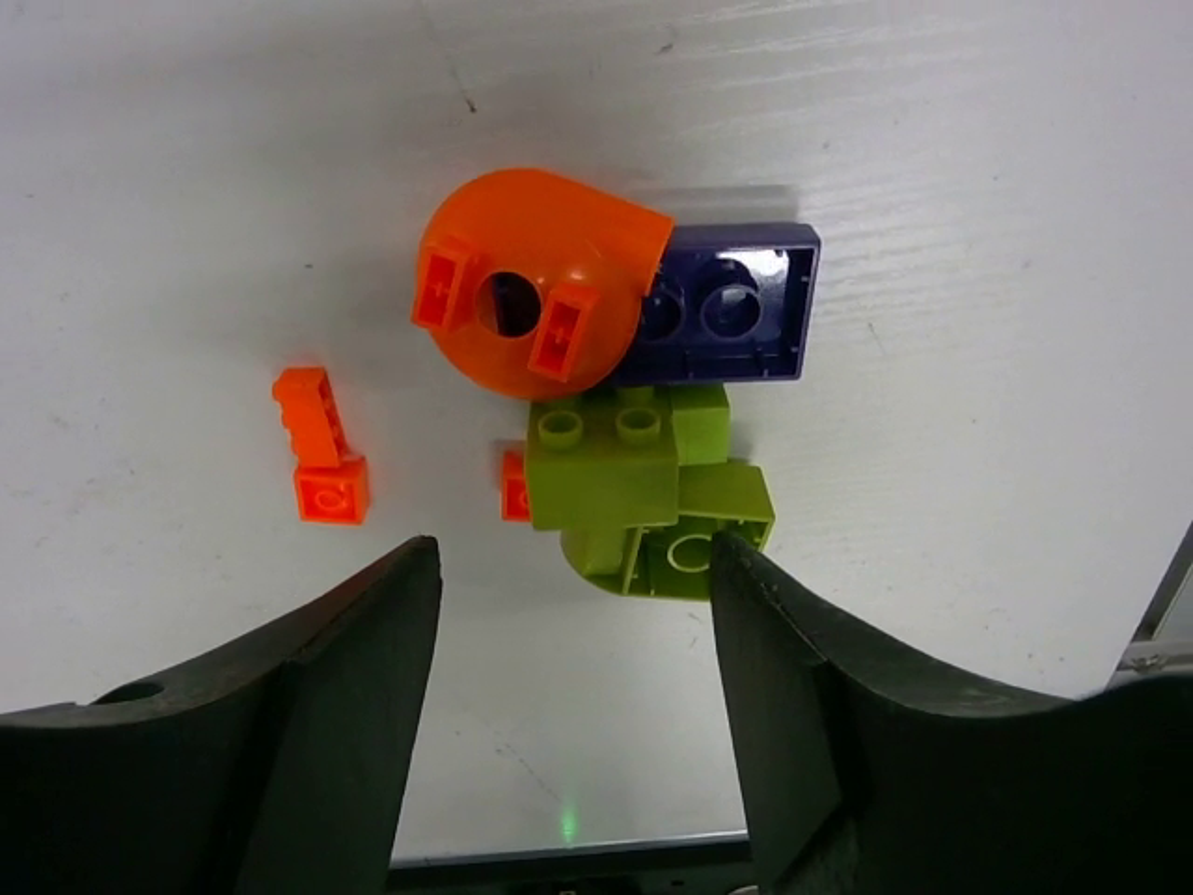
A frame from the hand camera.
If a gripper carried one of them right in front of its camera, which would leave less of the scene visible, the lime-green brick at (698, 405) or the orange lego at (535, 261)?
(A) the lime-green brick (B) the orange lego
(B)
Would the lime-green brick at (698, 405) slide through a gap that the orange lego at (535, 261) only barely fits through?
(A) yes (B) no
(A)
